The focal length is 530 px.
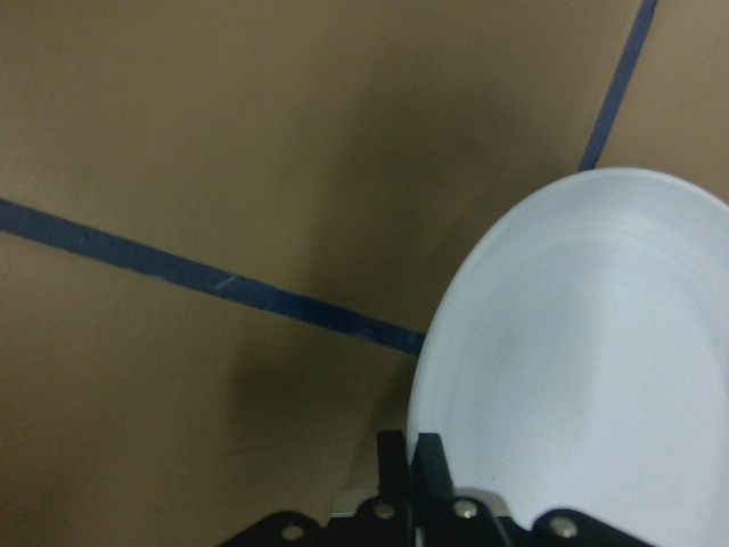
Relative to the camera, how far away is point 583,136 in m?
0.245

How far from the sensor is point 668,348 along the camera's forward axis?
233 mm

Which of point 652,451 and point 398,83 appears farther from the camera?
point 652,451

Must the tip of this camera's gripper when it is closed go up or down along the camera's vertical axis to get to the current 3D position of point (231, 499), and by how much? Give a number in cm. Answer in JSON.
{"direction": "down", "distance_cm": 3.1}

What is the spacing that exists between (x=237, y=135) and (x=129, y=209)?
0.045m

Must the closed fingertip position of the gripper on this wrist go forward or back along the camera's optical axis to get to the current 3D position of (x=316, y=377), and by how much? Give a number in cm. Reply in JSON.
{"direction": "forward", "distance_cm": 5.3}

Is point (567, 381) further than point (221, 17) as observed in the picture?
Yes

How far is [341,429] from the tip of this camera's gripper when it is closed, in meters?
0.066

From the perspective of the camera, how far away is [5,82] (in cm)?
16.3

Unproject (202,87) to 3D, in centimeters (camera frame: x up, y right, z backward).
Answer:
(6.5, -5.7, -18.3)

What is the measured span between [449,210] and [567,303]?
63 millimetres

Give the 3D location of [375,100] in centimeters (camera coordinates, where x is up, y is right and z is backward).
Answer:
(6.8, 0.3, -20.6)

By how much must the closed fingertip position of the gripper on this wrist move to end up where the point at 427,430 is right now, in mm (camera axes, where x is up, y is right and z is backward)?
(3, 9, -25)

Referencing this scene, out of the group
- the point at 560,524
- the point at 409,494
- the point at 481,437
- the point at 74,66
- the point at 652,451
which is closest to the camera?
the point at 560,524

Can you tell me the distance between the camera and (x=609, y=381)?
22.7 centimetres

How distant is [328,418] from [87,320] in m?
0.099

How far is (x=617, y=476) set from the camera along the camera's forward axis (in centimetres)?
22.7

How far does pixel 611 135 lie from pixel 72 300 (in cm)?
24.0

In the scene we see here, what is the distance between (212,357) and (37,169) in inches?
3.38

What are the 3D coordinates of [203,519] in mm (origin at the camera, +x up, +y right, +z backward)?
(-95, -64, -207)

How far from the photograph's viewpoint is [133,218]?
182mm

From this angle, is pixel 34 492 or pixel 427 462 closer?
pixel 427 462

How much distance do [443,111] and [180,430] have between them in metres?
0.163

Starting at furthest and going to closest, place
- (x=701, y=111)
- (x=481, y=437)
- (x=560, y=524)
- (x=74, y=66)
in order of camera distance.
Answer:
(x=701, y=111) → (x=481, y=437) → (x=74, y=66) → (x=560, y=524)

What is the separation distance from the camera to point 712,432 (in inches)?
9.38

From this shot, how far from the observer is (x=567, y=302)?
21.9 cm

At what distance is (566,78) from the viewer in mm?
237
